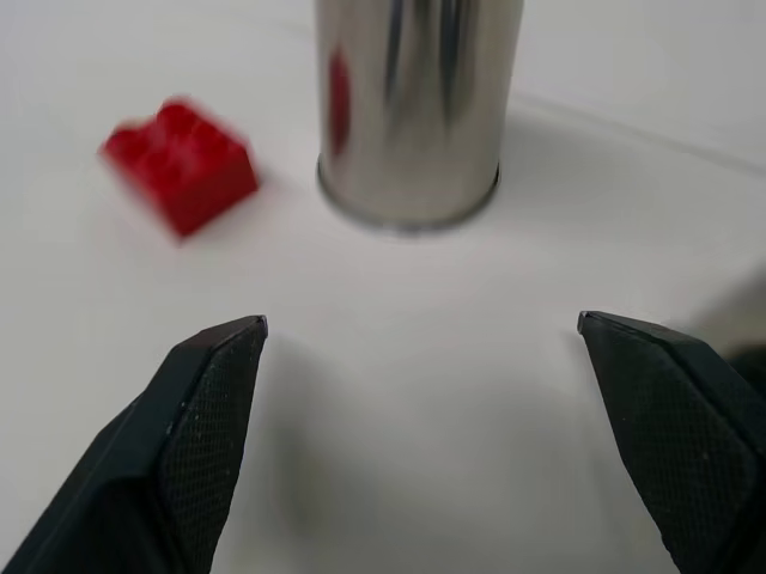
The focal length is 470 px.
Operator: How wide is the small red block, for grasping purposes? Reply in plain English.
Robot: Something like 1.5 inches.
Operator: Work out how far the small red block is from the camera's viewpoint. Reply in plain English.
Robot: Depth: 5.7 inches.
